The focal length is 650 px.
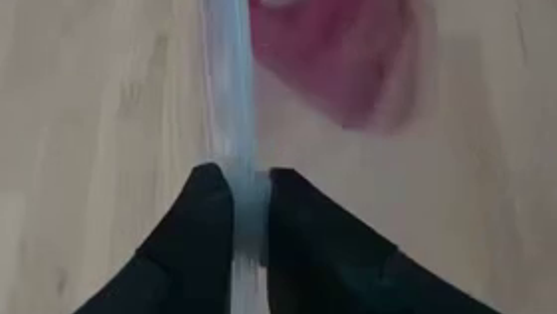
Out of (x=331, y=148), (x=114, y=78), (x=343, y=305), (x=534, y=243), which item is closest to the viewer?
(x=343, y=305)

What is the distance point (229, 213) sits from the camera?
3.49 inches

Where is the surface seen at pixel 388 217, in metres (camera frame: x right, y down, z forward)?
(0.049, 0.027, 0.308)

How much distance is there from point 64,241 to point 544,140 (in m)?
0.247

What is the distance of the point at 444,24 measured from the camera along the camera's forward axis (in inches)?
13.38

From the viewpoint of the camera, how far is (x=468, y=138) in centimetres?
31.2

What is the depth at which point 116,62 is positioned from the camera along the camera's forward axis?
396 millimetres

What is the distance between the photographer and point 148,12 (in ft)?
1.329

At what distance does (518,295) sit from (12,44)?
348 mm

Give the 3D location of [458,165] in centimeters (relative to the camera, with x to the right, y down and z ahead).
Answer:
(8.0, 0.3, 30.9)

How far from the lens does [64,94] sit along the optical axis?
0.397 m

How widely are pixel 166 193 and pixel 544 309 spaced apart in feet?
0.599

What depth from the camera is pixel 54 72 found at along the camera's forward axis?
1.341ft

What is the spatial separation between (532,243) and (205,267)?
0.244 meters

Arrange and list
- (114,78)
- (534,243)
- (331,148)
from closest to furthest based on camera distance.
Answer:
(534,243), (331,148), (114,78)

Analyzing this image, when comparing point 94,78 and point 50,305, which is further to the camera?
point 94,78

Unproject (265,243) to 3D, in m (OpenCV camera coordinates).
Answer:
(-0.002, 0.013, 0.098)

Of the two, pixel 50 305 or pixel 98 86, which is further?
pixel 98 86

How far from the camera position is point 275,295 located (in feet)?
0.307

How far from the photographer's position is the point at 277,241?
0.091m

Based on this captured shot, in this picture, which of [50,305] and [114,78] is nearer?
[50,305]

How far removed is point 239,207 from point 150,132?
276 millimetres
